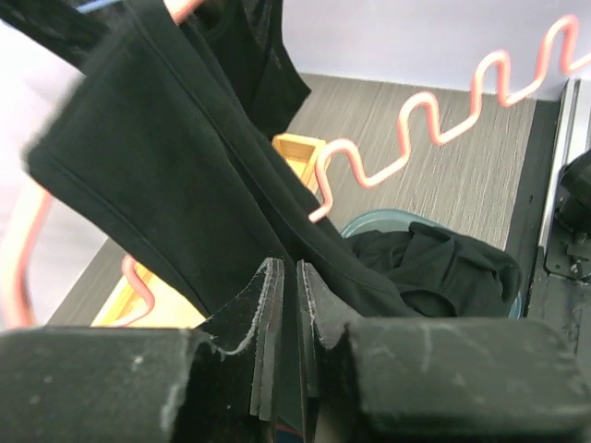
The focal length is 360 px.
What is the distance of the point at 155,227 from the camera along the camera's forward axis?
14.5 cm

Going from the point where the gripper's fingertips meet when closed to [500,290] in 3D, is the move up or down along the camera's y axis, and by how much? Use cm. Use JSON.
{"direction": "down", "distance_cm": 5.1}

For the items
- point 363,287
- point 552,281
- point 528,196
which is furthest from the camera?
point 528,196

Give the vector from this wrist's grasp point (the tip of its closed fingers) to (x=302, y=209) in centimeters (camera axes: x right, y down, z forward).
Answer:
(0.6, -2.5, 2.3)

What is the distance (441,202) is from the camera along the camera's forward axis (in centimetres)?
61.0

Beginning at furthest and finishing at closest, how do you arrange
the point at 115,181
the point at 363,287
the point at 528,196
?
the point at 528,196
the point at 363,287
the point at 115,181

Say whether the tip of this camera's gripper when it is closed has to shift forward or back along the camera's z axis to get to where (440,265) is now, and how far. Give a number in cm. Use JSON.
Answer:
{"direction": "forward", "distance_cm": 22.8}

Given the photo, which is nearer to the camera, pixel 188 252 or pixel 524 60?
pixel 188 252

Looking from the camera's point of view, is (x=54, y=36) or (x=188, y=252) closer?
(x=188, y=252)

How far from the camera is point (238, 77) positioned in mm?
493

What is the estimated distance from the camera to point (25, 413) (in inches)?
1.16

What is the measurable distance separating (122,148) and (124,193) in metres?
0.02

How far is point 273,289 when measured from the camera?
109 millimetres

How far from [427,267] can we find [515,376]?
0.37 meters

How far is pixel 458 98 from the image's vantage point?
0.72 m

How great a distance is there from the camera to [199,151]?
136mm

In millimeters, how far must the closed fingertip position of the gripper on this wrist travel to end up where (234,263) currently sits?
32

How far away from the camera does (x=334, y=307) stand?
0.307 feet

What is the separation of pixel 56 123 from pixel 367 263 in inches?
13.22

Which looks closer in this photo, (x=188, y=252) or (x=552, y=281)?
(x=188, y=252)

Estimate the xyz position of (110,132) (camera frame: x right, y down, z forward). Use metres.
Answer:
(-0.063, -0.031, 0.122)

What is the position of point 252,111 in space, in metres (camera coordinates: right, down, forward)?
(-0.064, -0.164, 0.529)

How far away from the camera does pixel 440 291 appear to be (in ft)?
1.17

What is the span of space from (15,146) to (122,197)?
1.849 feet

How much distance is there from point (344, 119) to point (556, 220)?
1.387 ft

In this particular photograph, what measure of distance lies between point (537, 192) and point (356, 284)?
0.54 meters

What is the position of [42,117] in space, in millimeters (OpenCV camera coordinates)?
(-405, -169, 571)
